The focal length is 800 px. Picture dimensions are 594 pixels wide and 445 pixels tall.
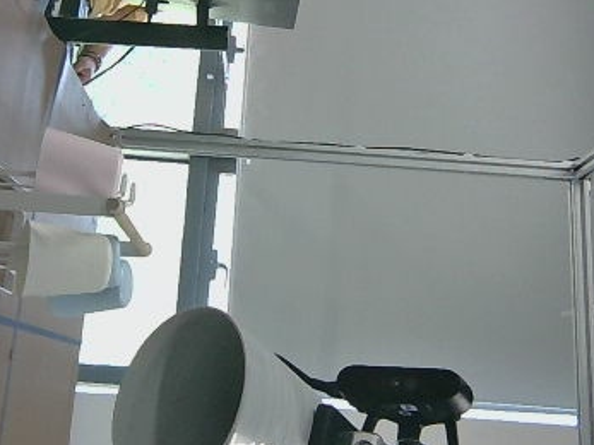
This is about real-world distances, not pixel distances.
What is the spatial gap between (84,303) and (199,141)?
634mm

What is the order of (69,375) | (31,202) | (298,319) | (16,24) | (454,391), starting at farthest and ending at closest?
(298,319), (69,375), (16,24), (31,202), (454,391)

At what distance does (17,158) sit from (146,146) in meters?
0.500

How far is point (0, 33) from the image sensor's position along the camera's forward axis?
89.6cm

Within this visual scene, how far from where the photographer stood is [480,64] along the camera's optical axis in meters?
2.888

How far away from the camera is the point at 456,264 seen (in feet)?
8.835

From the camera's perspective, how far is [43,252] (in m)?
0.766

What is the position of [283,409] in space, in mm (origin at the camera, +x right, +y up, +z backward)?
(-7, -94, -407)

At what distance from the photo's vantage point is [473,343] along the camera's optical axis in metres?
2.646

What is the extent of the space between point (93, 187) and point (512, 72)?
2.352 meters

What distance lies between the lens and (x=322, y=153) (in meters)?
1.503

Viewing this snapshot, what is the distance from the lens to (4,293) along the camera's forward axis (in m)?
0.972

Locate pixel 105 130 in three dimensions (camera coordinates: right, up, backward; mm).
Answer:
(-358, 171, -1474)

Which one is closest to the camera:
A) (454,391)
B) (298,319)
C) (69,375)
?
(454,391)

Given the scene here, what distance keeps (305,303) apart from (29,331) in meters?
1.596

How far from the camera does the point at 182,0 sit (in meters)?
1.310

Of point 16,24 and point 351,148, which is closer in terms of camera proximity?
point 16,24

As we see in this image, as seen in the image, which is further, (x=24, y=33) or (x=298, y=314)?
(x=298, y=314)

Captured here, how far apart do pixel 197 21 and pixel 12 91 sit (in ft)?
1.427

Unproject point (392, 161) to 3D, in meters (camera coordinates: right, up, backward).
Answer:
(0.181, 0.115, -1.506)

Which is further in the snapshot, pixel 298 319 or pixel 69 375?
pixel 298 319

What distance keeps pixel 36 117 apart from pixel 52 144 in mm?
273

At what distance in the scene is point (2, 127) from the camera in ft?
3.055
